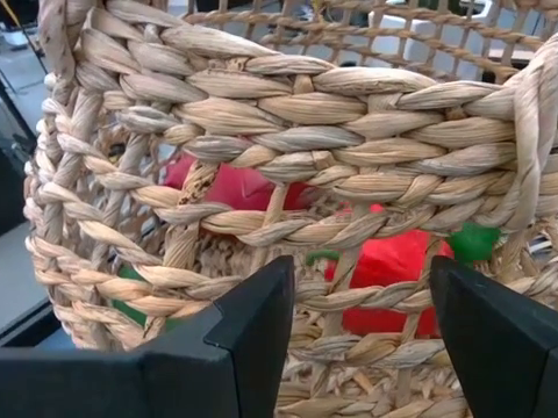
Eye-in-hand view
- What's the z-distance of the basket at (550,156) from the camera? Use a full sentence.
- Seen from the camera, the basket lies at a depth of 4.0 inches.
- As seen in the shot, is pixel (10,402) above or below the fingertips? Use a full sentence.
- Pixel (10,402) appears below the fingertips in the shot.
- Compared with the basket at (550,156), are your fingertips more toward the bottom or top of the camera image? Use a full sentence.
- The fingertips are nearer the bottom of the camera image than the basket at (550,156).
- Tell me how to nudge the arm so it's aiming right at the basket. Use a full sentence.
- The end effector points straight at the basket after shifting 2.0 inches to the right and 1.4 inches up.
